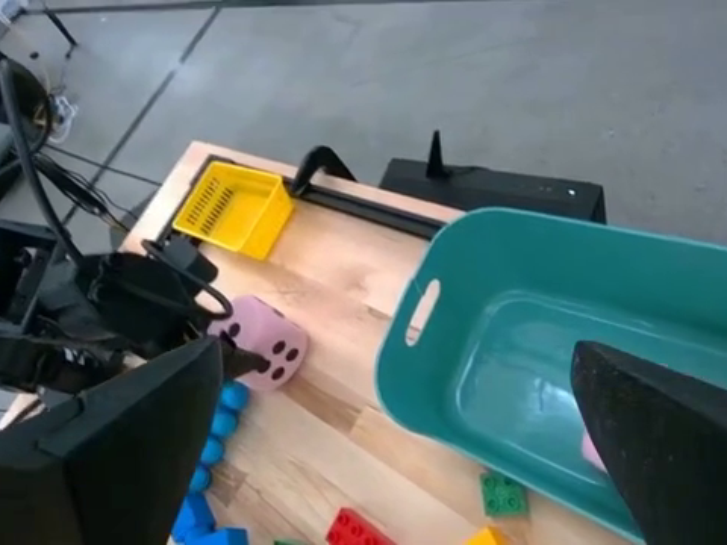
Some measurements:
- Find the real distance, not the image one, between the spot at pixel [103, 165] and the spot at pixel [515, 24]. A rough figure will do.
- Looks like 8 feet.
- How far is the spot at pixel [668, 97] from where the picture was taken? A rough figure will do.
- The depth is 5 feet.
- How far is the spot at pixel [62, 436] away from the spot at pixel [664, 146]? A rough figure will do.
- Best guess: 6 feet.
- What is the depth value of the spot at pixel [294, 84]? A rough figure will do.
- I'd say 8 feet.
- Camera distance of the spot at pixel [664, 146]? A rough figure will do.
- Its depth is about 5 feet.
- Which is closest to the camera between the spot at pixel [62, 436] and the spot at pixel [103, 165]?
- The spot at pixel [62, 436] is closer to the camera.
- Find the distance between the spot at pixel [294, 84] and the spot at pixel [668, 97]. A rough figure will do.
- About 5 feet.
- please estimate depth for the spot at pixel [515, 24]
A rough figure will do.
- Roughly 6 feet from the viewpoint.
